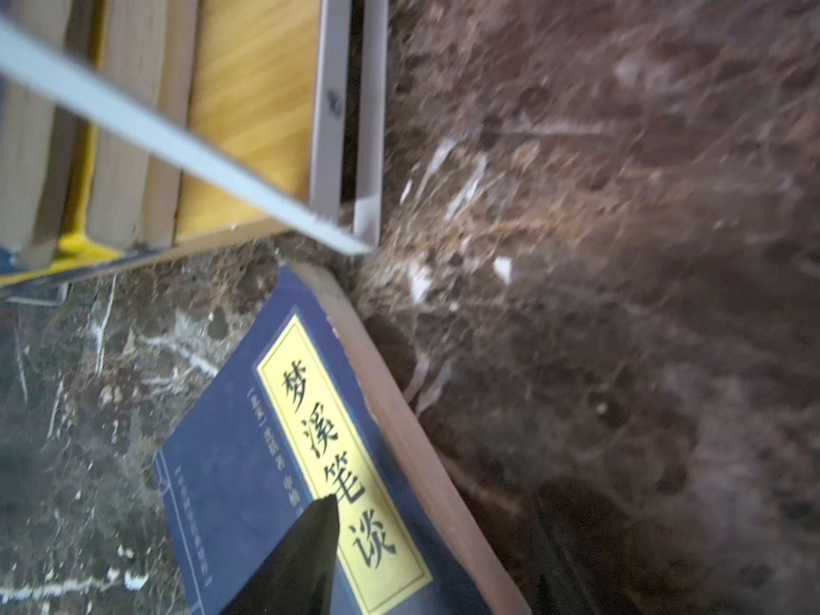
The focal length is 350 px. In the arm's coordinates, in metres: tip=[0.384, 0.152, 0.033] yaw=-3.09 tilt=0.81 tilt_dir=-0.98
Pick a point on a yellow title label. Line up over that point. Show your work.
Yellow title label: at (386, 569)
Spot straight below the gripper: (424, 516)
Offset right in the picture ≈ -0.013 m
Offset up in the picture ≈ -0.015 m
Picture right, in the arm's axes = (cos(yaw), sin(yaw)) = (cos(-3.09), sin(-3.09)) = (-0.999, -0.052)
Picture up, in the arm's axes = (-sin(yaw), cos(yaw)) = (0.052, -0.999)
Move = offset right × picture right + offset up × picture up = -0.013 × (-0.999, -0.052) + (-0.015) × (0.052, -0.999) = (0.012, 0.016) m
New position = tip + move = (0.384, 0.152) + (0.012, 0.016) = (0.396, 0.168) m
Distance to move = √(0.012² + 0.016²) = 0.02000 m
Lined up before moving (within 0.02 m)? 0.02000 ≥ 0.02, so no
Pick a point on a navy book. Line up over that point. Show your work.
Navy book: at (276, 441)
Spot straight below the gripper: (424, 516)
Offset right in the picture ≈ -0.062 m
Offset up in the picture ≈ 0.015 m
Picture right, in the arm's axes = (cos(yaw), sin(yaw)) = (cos(-3.09), sin(-3.09)) = (-0.999, -0.052)
Picture up, in the arm's axes = (-sin(yaw), cos(yaw)) = (0.052, -0.999)
Move = offset right × picture right + offset up × picture up = -0.062 × (-0.999, -0.052) + 0.015 × (0.052, -0.999) = (0.063, -0.012) m
New position = tip + move = (0.384, 0.152) + (0.063, -0.012) = (0.447, 0.140) m
Distance to move = √(0.063² + (-0.012)²) = 0.064 m
Lined up before moving (within 0.02 m)? 0.064 ≥ 0.02, so no
